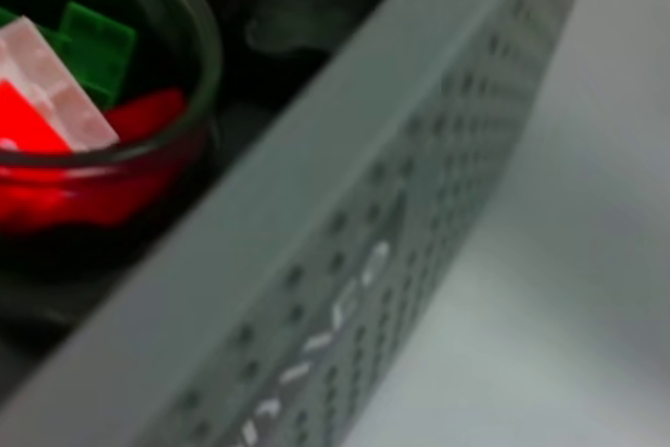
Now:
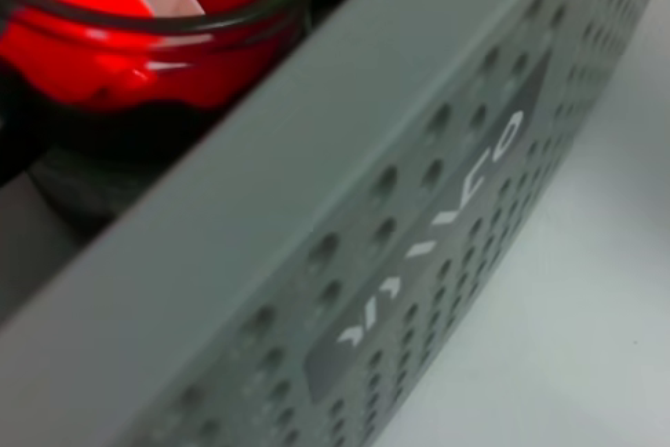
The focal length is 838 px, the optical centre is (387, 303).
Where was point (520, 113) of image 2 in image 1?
[384, 244]
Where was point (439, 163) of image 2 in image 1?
[299, 307]
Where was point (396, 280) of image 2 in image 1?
[273, 401]
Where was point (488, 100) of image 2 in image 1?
[344, 248]
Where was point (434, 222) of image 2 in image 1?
[307, 348]
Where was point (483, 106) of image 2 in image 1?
[338, 254]
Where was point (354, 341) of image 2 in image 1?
out of view
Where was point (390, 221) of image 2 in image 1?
[254, 363]
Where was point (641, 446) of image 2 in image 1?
out of view
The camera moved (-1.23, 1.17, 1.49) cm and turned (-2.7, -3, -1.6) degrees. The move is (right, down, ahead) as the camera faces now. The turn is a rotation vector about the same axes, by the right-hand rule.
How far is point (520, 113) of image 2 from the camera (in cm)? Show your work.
Match in image 1: (384, 244)
Lens distortion: small
Without the rotation = (384, 244) rotated by (2.7, 3, 1.6) degrees = (430, 205)
Shift in y = 205 − 113 = 92 px
Pixels from centre = 205 − 303 = -98 px
Depth = (focal length × move down − pixels from centre × move ahead) ÷ shift = (838 × 1.17 − (-98) × 1.49) ÷ 92 = (980.46 − (-146.02)) ÷ 92 = 1126.48 ÷ 92 = 12.2 cm
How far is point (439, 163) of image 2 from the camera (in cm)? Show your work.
Match in image 1: (299, 307)
Lens distortion: small
Without the rotation = (299, 307) rotated by (2.7, 3, 1.6) degrees = (344, 266)
Shift in y = 266 − 163 = 103 px
Pixels from centre = 266 − 303 = -37 px
Depth = (focal length × move down − pixels from centre × move ahead) ÷ shift = (838 × 1.17 − (-37) × 1.49) ÷ 103 = (980.46 − (-55.13)) ÷ 103 = 1035.59 ÷ 103 = 10.1 cm
